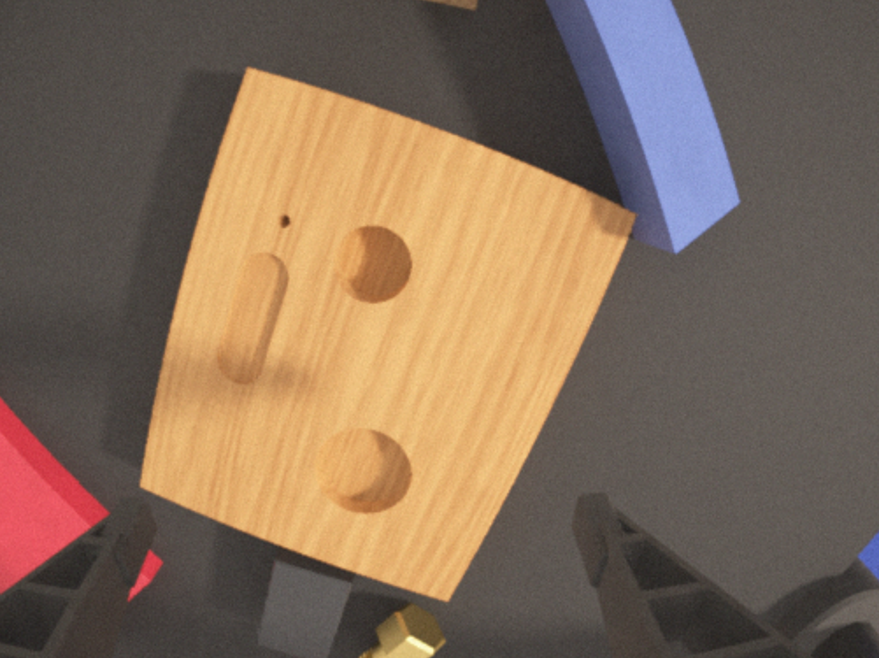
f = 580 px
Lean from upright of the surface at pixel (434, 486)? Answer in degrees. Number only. 90
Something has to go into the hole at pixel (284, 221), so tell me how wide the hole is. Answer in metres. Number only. 0.004
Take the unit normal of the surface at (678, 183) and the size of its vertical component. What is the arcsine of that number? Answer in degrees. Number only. 50
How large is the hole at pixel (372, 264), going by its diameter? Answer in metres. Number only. 0.025
